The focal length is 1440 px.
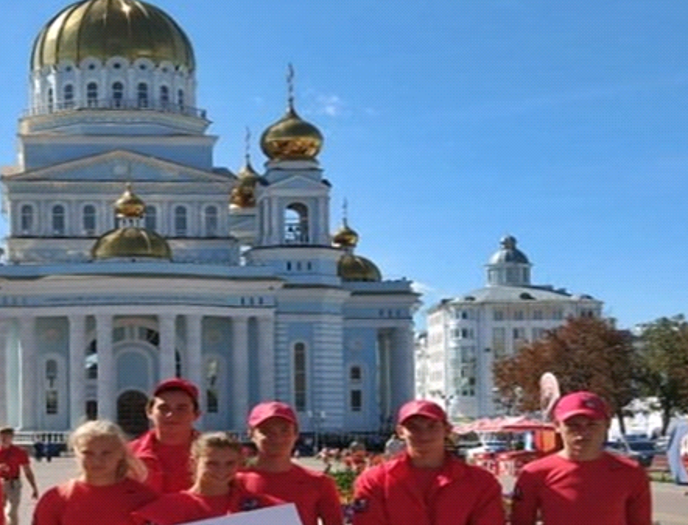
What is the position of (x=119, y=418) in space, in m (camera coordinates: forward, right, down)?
(65.63, -10.35, 7.16)

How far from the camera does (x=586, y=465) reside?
22.8ft

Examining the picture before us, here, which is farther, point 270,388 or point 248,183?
point 248,183

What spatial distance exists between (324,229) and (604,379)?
15187mm

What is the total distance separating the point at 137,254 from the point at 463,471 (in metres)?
56.0

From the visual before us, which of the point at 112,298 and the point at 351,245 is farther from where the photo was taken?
the point at 351,245

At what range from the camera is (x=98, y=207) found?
67.3m

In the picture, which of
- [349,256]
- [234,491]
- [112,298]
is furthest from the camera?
[349,256]

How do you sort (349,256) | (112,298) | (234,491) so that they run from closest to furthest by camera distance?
(234,491)
(112,298)
(349,256)

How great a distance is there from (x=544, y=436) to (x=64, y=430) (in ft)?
118

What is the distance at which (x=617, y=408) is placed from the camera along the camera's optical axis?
2601 inches

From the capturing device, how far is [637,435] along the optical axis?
260 feet

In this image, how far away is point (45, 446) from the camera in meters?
57.9

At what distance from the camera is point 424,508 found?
6863mm

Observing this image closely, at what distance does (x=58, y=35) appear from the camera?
6890 centimetres

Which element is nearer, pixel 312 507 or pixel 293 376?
pixel 312 507

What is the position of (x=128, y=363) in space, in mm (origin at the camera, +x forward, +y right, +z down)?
(64824, -9780, 4578)

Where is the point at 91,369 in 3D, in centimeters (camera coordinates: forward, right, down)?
(6442, -1143, 484)

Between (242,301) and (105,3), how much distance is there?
16.8 m

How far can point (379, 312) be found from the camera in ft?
239

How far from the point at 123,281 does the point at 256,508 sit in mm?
55211

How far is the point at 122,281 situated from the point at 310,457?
36.2ft

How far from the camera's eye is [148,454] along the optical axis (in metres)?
7.75
